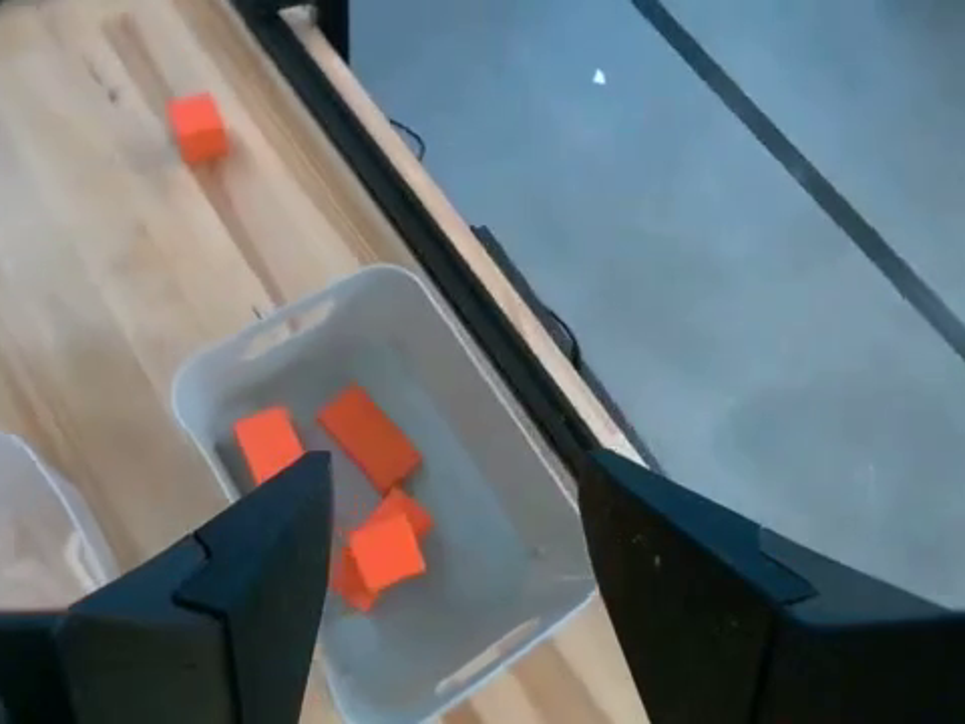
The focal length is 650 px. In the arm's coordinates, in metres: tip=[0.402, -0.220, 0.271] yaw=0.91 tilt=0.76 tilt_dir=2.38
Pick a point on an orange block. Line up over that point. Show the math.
Orange block: at (356, 423)
Spot straight below the gripper: (383, 576)
Gap right in the image ≈ -0.014 m
Gap up in the image ≈ 0.088 m
Image right, in the arm's axes = (cos(yaw), sin(yaw)) = (cos(0.91), sin(0.91)) = (0.614, 0.790)
Image up, in the arm's axes = (-sin(yaw), cos(yaw)) = (-0.790, 0.614)
Move = gap right × image right + gap up × image up = -0.014 × (0.614, 0.790) + 0.088 × (-0.790, 0.614) = (-0.078, 0.043) m
New position = tip + move = (0.402, -0.220) + (-0.078, 0.043) = (0.324, -0.177) m
Distance to move = √((-0.078)² + 0.043²) = 0.089 m
Lined up before the move (within 0.02 m)? 0.089 ≥ 0.02, so no
